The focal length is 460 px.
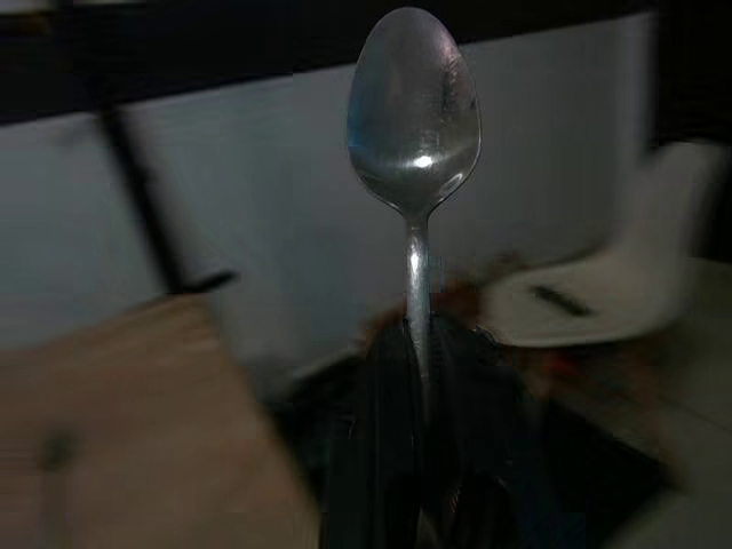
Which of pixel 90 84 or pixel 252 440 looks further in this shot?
pixel 90 84

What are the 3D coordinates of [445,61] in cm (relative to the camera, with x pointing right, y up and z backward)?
(2.1, 5.4, -12.2)

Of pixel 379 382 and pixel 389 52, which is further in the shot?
pixel 389 52

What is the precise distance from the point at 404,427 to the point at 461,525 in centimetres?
1.6

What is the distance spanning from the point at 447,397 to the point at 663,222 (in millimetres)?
1001

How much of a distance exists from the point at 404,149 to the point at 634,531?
3.374 ft

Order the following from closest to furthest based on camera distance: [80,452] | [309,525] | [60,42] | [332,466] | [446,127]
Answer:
[332,466] → [446,127] → [309,525] → [80,452] → [60,42]

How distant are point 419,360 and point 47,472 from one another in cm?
41.7

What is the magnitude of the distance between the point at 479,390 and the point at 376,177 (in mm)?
70

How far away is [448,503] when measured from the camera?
7.0 centimetres

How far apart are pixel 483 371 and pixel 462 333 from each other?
0.039 ft

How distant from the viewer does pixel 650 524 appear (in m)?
0.867

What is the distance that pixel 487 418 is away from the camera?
7.3 cm

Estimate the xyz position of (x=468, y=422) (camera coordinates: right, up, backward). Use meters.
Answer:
(0.016, -0.024, -0.071)

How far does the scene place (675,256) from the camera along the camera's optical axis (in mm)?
860

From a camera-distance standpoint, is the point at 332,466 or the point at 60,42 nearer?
the point at 332,466

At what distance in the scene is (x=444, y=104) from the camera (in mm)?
121

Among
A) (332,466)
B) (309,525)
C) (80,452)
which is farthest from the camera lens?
(80,452)

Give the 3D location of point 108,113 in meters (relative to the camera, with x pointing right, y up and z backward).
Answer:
(-0.482, 0.288, -0.870)

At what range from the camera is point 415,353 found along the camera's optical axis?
3.58 inches

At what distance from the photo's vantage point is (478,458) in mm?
66

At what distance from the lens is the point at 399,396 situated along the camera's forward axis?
0.077 metres

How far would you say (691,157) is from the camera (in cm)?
86.9
